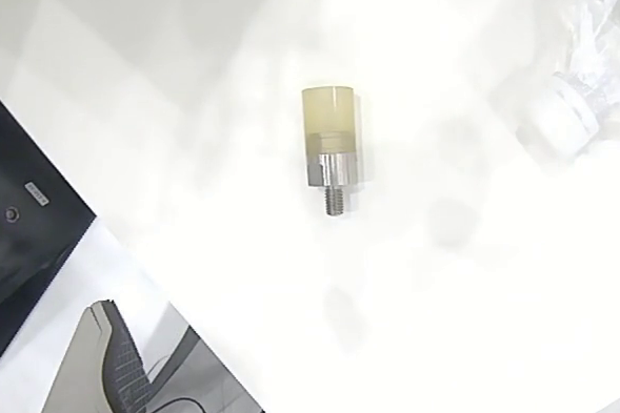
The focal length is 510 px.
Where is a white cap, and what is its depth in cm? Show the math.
Pixel: (557, 114)
Edges: (529, 93), (589, 141)
Apparent span = √((589 − 529)² + (141 − 93)²) = 77 px
Actual span ≈ 3.2 cm
Depth = focal length × actual span / apparent span = 510 × 3.2 / 77 = 21.2 cm
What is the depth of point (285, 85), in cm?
26.7
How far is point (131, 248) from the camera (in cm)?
30.4
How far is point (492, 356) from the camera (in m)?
0.278
